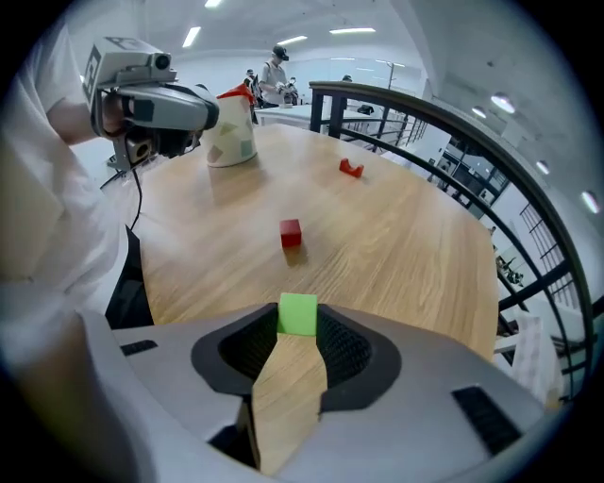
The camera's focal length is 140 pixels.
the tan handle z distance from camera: No tan handle in this image.
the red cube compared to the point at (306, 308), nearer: The point at (306, 308).
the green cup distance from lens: Not visible.
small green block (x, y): (299, 314)
